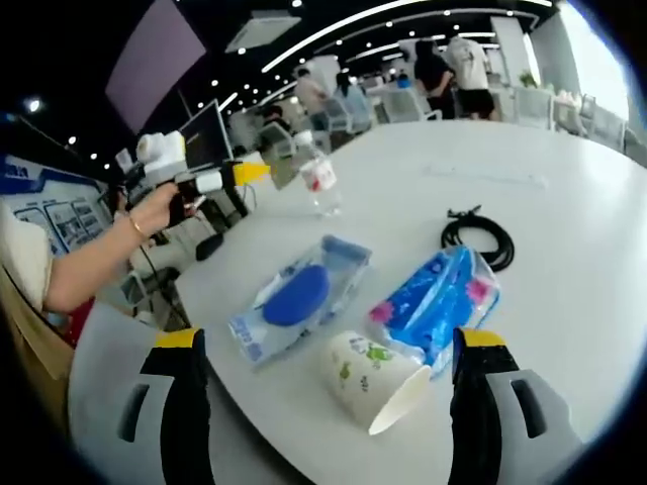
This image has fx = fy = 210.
the point at column 281, row 368 z distance from camera - 21 cm
the point at column 302, row 75 z distance from camera - 265 cm
the point at column 307, row 102 z distance from camera - 284 cm
the point at column 295, row 271 z distance from camera - 32 cm
the point at column 374, row 91 z distance from camera - 262 cm
